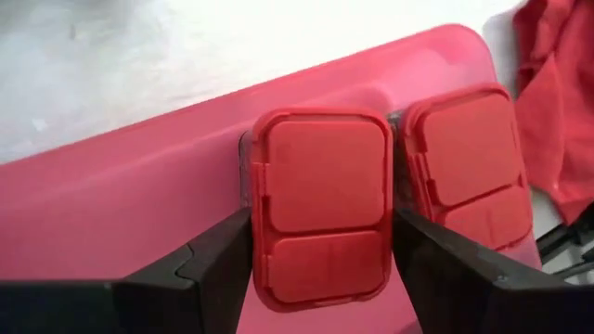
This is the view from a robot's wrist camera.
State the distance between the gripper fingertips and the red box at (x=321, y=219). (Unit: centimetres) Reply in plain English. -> The distance separating the red box from the fingertips is 0.8 centimetres.
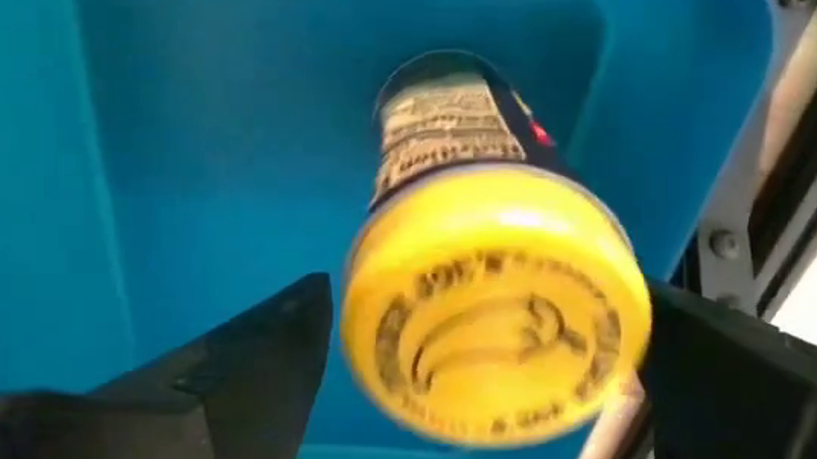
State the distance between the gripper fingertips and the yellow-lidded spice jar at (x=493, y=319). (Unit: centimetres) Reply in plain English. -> The distance separating the yellow-lidded spice jar from the fingertips is 3.7 centimetres.
